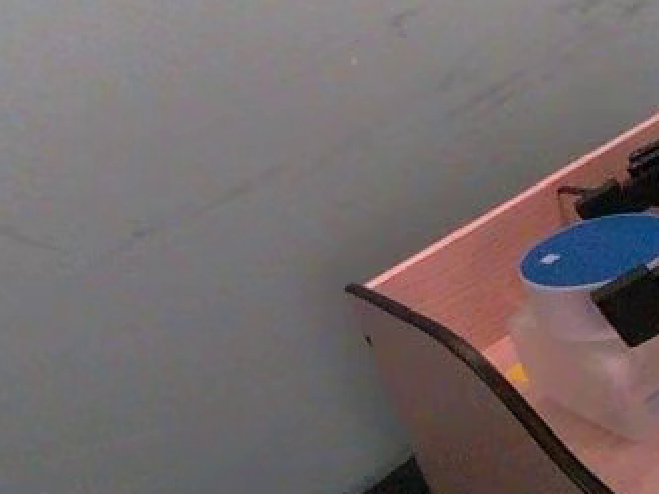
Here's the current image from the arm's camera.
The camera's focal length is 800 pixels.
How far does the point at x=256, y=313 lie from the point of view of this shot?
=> Roughly 16 in.
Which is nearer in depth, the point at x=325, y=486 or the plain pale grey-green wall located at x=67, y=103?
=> The plain pale grey-green wall located at x=67, y=103.
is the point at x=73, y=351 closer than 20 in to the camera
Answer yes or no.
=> Yes.
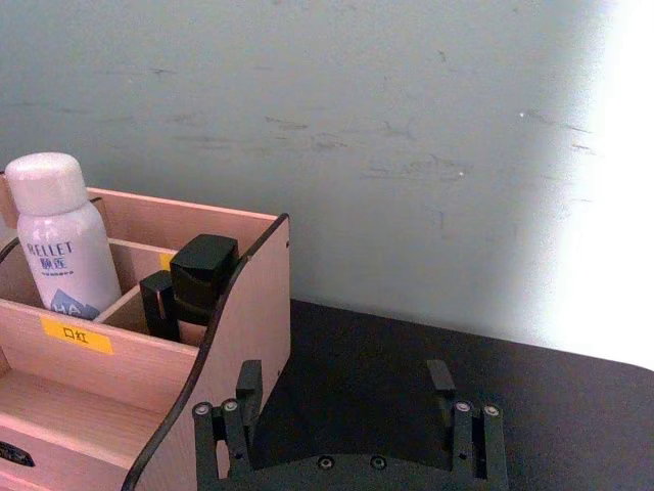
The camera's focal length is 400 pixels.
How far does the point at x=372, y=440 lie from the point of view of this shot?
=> Roughly 11 in.
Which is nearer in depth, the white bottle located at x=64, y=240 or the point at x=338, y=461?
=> The point at x=338, y=461.
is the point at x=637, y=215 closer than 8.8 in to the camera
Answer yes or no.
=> No.
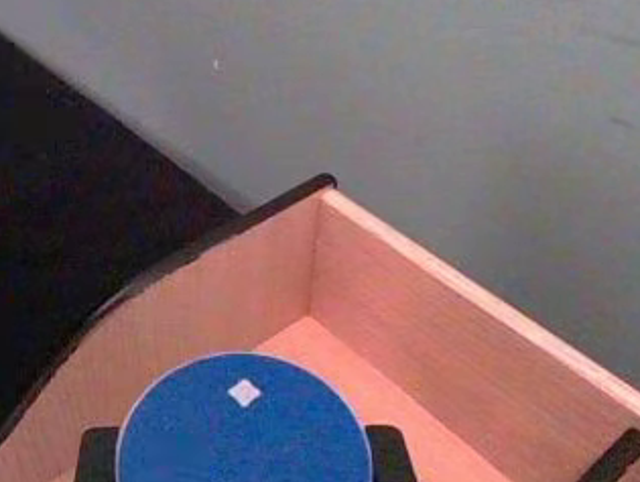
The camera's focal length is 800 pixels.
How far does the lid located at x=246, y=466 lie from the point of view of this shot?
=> Roughly 6 in.
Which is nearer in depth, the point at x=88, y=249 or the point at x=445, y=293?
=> The point at x=445, y=293.
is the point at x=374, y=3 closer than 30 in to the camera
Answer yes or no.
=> Yes.
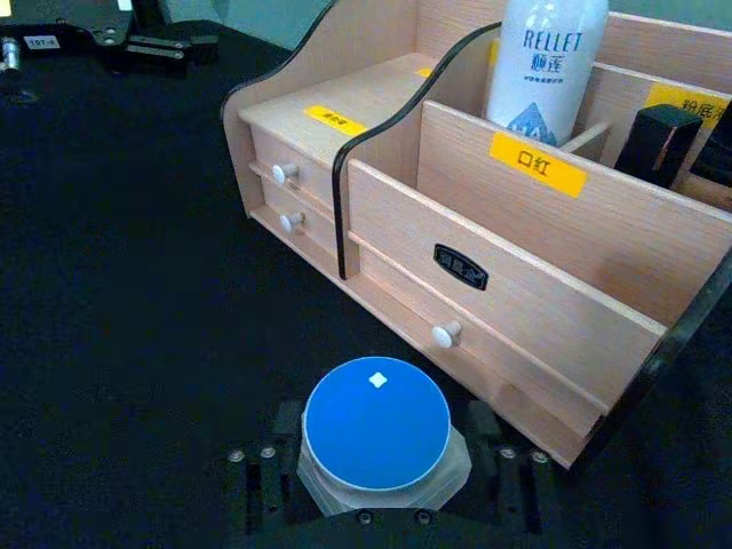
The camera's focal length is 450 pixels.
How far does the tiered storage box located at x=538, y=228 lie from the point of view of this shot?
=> Roughly 9 in.
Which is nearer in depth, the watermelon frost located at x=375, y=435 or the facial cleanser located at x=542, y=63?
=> The watermelon frost.
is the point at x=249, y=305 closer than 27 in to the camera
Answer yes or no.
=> Yes.
